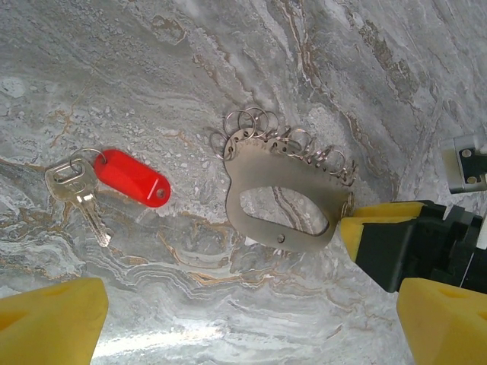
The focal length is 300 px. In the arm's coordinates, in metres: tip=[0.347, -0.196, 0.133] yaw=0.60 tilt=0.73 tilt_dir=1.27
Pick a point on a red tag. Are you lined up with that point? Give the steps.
Red tag: at (122, 172)
Spot straight below the gripper: (145, 235)
Gap right in the picture ≈ -0.015 m
Gap up in the picture ≈ 0.040 m
Picture right, in the arm's axes = (cos(yaw), sin(yaw)) = (cos(0.60), sin(0.60)) = (0.825, 0.565)
Picture up, in the arm's axes = (-sin(yaw), cos(yaw)) = (-0.565, 0.825)
Move = gap right * picture right + gap up * picture up = -0.015 * (0.825, 0.565) + 0.040 * (-0.565, 0.825) = (-0.035, 0.025) m
Target = tip + move = (0.347, -0.196) + (-0.035, 0.025) = (0.312, -0.171) m
Distance to move = sqrt((-0.035)^2 + 0.025^2) = 0.043 m
Lined up (within 0.02 m)? 0.043 >= 0.02, so no
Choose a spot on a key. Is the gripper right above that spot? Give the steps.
Key: at (74, 188)
Spot straight below the gripper: (145, 235)
Gap right in the picture ≈ -0.039 m
Gap up in the picture ≈ 0.032 m
Picture right, in the arm's axes = (cos(yaw), sin(yaw)) = (cos(0.60), sin(0.60)) = (0.825, 0.565)
Picture up, in the arm's axes = (-sin(yaw), cos(yaw)) = (-0.565, 0.825)
Move = gap right * picture right + gap up * picture up = -0.039 * (0.825, 0.565) + 0.032 * (-0.565, 0.825) = (-0.050, 0.004) m
Target = tip + move = (0.347, -0.196) + (-0.050, 0.004) = (0.297, -0.192) m
Distance to move = sqrt((-0.050)^2 + 0.004^2) = 0.050 m
Lined up (within 0.02 m)? 0.050 >= 0.02, so no
